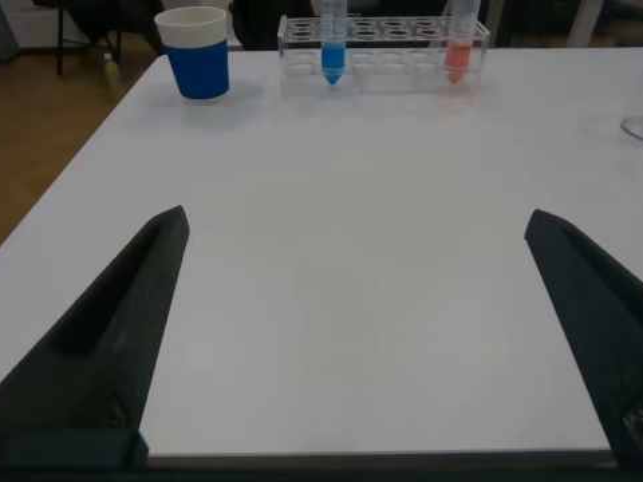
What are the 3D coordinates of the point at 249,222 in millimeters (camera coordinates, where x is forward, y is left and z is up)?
(345, 57, 14)

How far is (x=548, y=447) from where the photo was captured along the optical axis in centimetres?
20.9

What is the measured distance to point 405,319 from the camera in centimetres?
27.1

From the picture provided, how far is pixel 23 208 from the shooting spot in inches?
61.01

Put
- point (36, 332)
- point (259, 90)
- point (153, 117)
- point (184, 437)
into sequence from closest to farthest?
point (184, 437), point (36, 332), point (153, 117), point (259, 90)

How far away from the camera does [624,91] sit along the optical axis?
1.735ft

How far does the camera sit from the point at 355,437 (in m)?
0.217

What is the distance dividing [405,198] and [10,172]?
6.271 ft

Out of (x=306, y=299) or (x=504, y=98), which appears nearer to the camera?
(x=306, y=299)

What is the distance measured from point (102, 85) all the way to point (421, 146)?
8.009ft

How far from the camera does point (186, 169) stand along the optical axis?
1.330 feet

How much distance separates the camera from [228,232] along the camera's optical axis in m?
0.336

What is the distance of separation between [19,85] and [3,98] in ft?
0.579

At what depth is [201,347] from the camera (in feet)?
0.848

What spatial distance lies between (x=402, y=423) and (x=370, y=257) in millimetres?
123

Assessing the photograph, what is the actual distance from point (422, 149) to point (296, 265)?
0.199m

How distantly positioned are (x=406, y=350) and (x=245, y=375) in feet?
0.308

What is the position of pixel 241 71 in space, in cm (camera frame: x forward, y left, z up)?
(58.9, 10.9, 23.1)

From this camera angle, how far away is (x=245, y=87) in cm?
54.5

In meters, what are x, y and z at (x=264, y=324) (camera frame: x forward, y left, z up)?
(0.270, 0.035, -0.052)

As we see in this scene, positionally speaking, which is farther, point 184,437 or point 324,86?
point 324,86

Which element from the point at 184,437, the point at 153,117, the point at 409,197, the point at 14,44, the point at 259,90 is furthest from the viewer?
the point at 14,44
